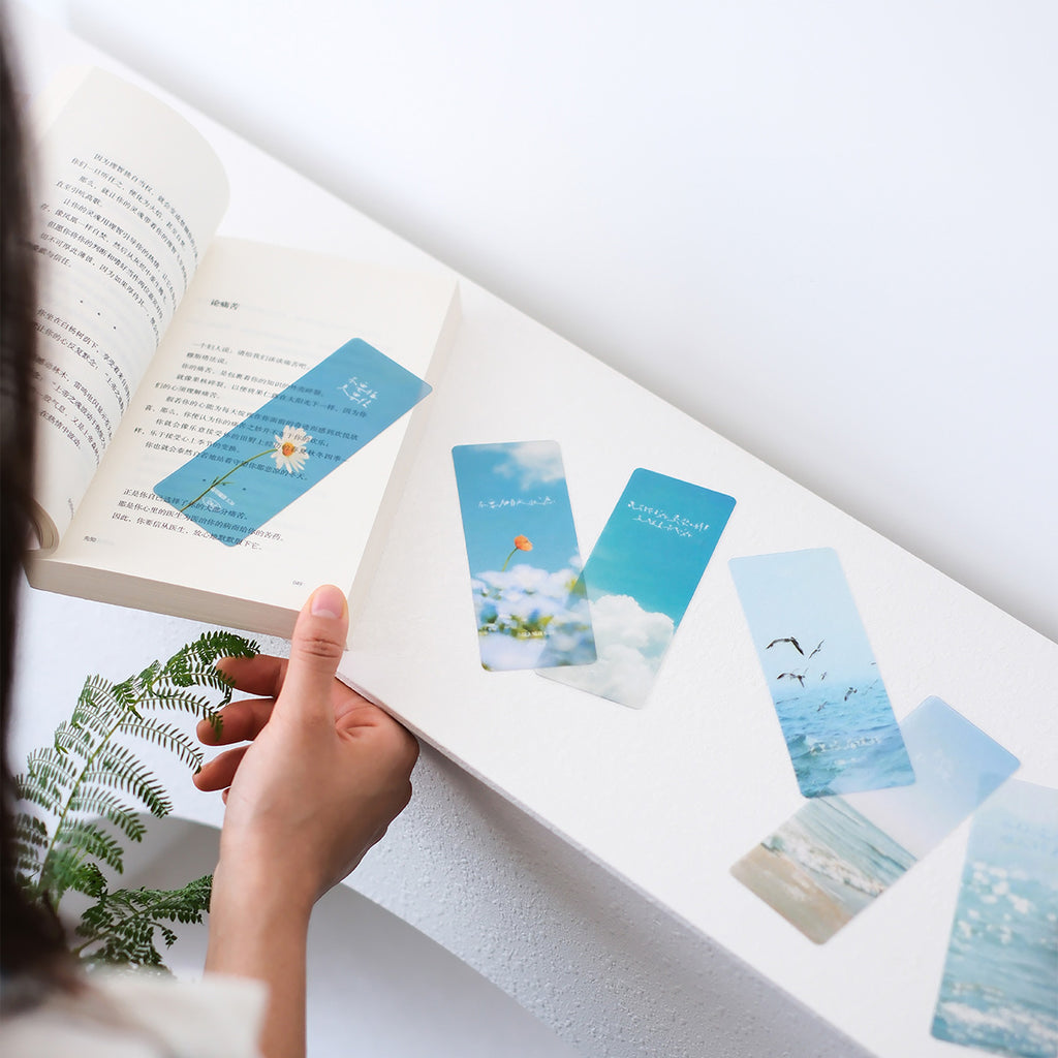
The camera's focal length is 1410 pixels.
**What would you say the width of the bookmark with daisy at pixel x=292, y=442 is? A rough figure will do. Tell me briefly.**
roughly 2 inches

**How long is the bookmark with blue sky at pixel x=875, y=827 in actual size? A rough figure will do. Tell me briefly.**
5 inches, roughly.

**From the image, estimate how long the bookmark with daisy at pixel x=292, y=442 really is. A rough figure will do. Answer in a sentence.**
My estimate is 5 inches.

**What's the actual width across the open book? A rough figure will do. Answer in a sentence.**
I'd say 12 inches.

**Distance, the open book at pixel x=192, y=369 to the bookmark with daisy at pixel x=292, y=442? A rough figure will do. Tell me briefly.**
Roughly 3 inches.

